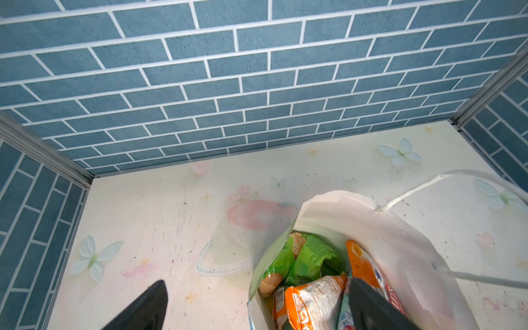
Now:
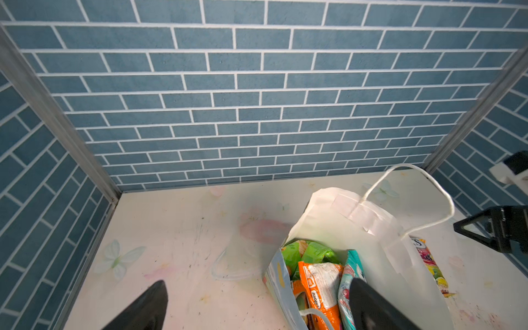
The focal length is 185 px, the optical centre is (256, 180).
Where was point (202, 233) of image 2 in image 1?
[185, 221]
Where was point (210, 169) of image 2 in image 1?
[189, 143]
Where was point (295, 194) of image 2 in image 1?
[292, 166]
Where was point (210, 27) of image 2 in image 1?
out of view
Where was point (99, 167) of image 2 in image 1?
[55, 152]
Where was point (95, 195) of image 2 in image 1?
[61, 185]
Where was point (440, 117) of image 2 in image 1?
[497, 46]
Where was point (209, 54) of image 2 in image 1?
out of view
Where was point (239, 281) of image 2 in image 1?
[228, 275]
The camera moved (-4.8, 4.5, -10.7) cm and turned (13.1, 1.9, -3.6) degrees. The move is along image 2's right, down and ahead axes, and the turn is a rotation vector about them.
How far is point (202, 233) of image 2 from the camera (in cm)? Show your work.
In image 1: (185, 221)
Lens distortion: small
Without the rotation = (185, 221) rotated by (-13.1, -1.9, 3.6) degrees = (168, 264)
Parallax in x = 168 − 202 = -34 px
Pixels from centre = 168 − 256 = -88 px
Depth = (focal length × move right − pixels from centre × move ahead) / parallax = (185 × (-4.8) − (-88) × (-10.7)) / (-34) = (-888 − 941.6) / (-34) = -1829.6 / (-34) = 53.8 cm
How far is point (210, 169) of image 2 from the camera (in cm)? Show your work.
In image 1: (189, 143)
Lens distortion: small
Without the rotation = (189, 143) rotated by (-13.1, -1.9, 3.6) degrees = (185, 181)
Parallax in x = 185 − 210 = -25 px
Pixels from centre = 185 − 256 = -71 px
Depth = (focal length × move right − pixels from centre × move ahead) / parallax = (185 × (-4.8) − (-71) × (-10.7)) / (-25) = (-888 − 759.7) / (-25) = -1647.7 / (-25) = 65.9 cm
